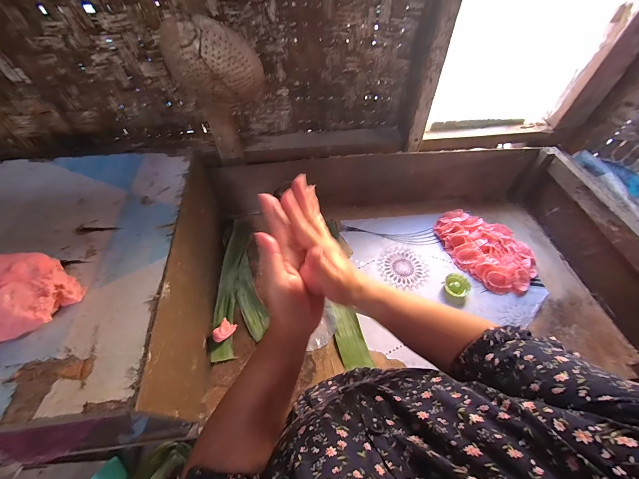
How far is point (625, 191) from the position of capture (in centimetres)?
72.9

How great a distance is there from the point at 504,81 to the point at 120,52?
1.246 meters

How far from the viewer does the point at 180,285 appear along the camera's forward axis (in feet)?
1.608

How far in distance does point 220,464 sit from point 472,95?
1455mm

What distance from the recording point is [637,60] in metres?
0.660

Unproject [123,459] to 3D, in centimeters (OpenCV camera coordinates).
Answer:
(-72.9, 81.6, 103.0)

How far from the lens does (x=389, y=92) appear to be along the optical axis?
770 mm

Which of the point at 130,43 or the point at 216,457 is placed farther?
the point at 130,43

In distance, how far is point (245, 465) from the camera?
0.273 metres

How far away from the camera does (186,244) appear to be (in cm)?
53.4

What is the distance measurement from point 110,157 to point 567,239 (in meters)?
1.144

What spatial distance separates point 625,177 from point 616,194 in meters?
0.054

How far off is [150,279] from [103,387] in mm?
155

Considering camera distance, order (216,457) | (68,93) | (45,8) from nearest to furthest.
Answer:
(216,457) < (45,8) < (68,93)

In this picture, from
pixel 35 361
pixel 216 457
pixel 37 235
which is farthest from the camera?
pixel 37 235

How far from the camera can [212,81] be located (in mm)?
517

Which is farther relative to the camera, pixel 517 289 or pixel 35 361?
pixel 517 289

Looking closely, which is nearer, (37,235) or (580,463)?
(580,463)

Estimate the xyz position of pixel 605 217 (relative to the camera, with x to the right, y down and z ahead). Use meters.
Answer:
(0.636, -0.048, 0.617)

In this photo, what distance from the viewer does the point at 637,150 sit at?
2.368ft

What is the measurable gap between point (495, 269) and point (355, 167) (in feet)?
1.485

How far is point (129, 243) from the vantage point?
1.590 ft

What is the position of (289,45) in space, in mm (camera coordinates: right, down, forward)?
(-73, -478, 684)
